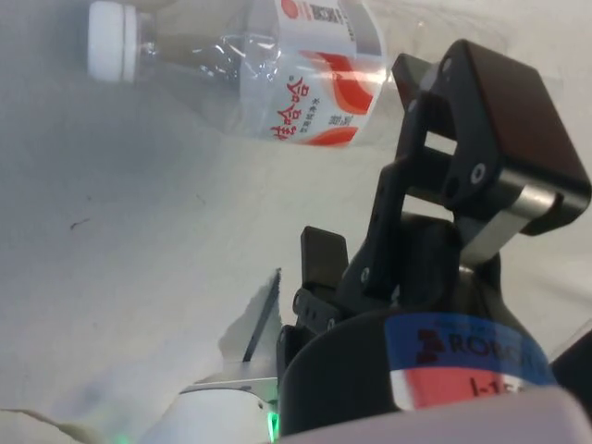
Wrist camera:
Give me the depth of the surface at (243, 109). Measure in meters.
0.244 meters
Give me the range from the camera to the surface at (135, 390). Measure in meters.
0.537 meters
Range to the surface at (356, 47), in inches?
9.4 inches
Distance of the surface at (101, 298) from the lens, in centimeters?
43.0 centimeters
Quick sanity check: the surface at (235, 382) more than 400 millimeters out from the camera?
yes
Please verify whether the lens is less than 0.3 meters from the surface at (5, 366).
no
